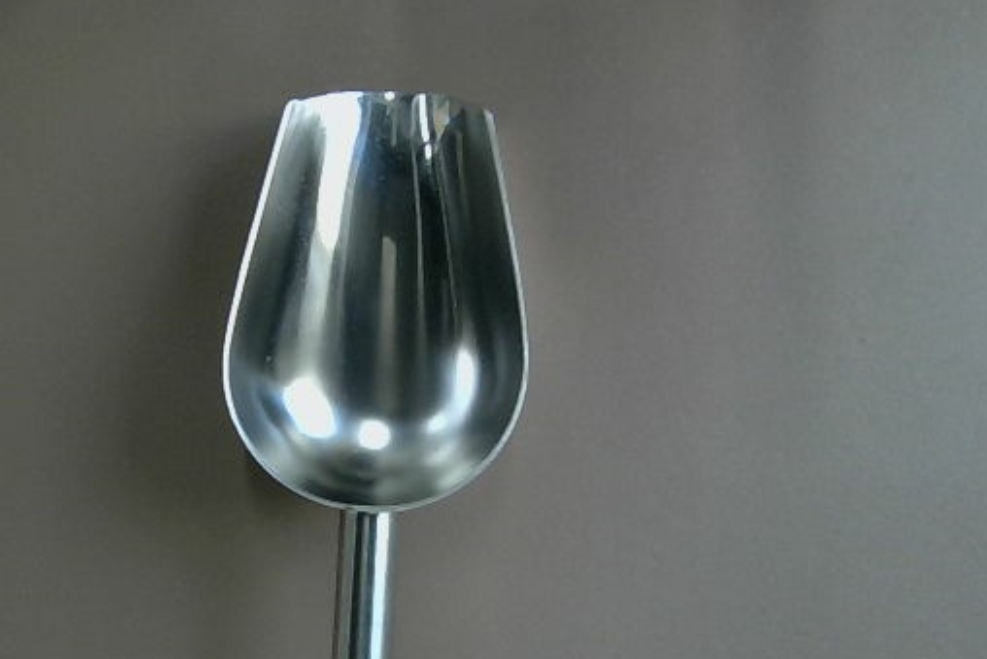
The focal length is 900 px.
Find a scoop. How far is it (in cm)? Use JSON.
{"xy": [348, 405], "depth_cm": 30.3}
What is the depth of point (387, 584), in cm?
31.0
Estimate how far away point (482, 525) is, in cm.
32.8
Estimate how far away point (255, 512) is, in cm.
33.4
